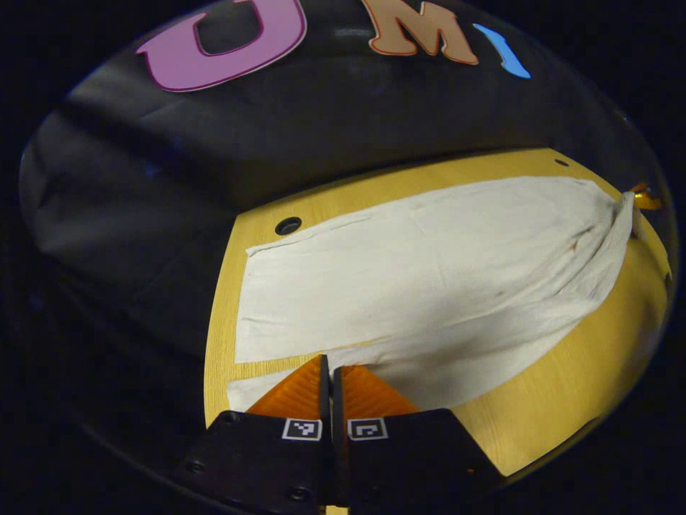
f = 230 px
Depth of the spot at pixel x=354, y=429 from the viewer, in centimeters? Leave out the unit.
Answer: 6.8
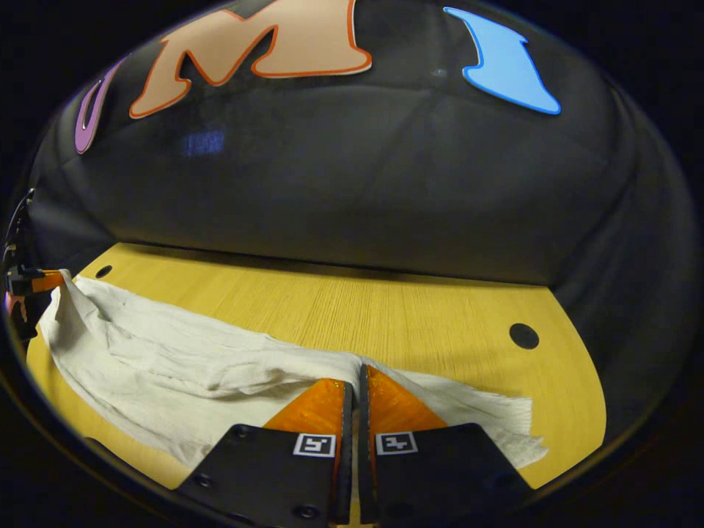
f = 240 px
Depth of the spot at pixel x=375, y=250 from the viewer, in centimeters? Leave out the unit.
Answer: 32.4
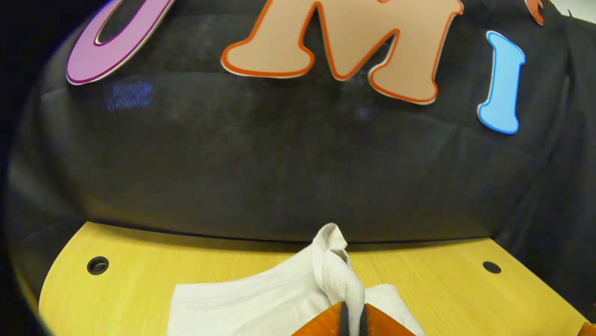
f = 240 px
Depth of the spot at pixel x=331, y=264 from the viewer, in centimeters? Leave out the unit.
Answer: 16.6
